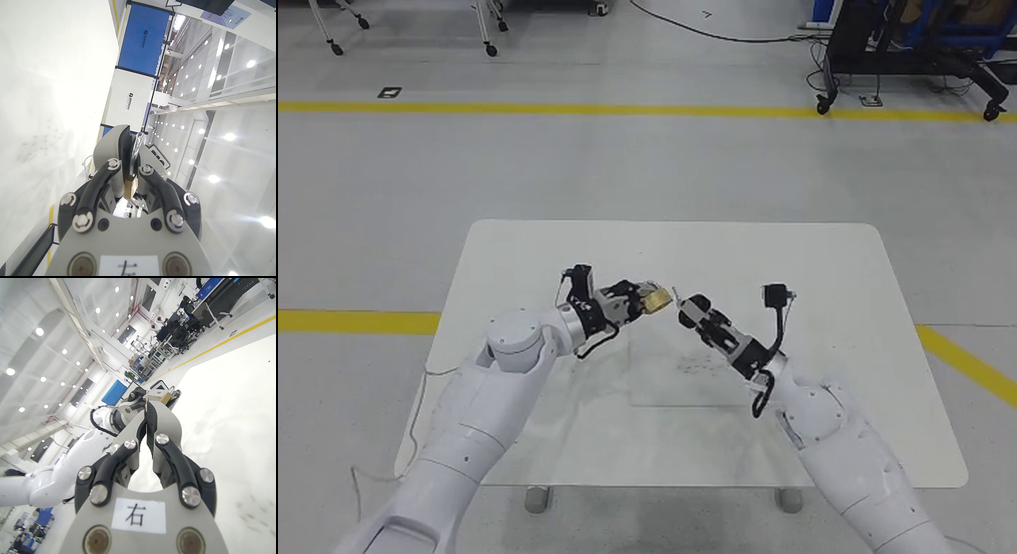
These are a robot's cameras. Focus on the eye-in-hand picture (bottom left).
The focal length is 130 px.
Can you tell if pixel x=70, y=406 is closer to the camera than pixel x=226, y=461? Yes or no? No
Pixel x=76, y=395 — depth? 6.768 metres
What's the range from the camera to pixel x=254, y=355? 0.305 metres
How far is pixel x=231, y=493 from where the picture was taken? 0.191 metres
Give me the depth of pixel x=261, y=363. 0.271 metres
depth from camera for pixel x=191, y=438 0.345 metres
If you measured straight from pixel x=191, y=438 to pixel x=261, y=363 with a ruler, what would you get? 0.251 metres
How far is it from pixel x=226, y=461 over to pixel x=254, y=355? 0.301 metres
